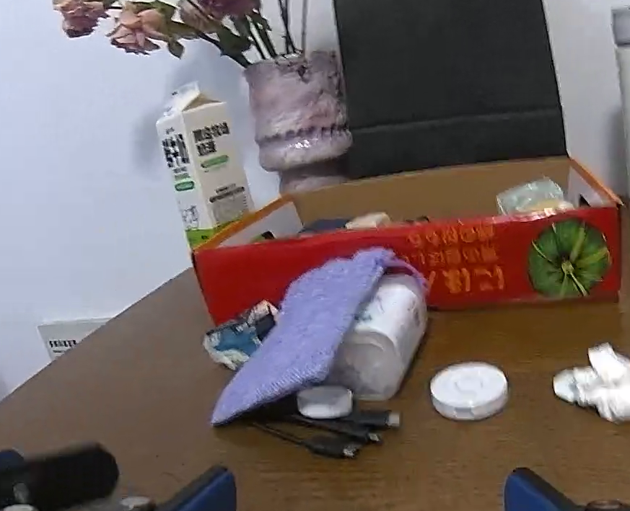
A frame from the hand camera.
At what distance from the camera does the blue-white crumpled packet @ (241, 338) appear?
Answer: Approximately 37.6 centimeters
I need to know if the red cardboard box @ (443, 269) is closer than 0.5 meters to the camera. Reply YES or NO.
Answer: YES
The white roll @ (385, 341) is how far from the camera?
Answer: Approximately 26.7 centimeters
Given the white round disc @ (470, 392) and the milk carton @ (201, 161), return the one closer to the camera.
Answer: The white round disc
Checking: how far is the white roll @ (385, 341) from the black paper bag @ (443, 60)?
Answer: Approximately 40.5 centimeters
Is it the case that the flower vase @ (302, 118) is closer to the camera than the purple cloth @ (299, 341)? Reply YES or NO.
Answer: NO
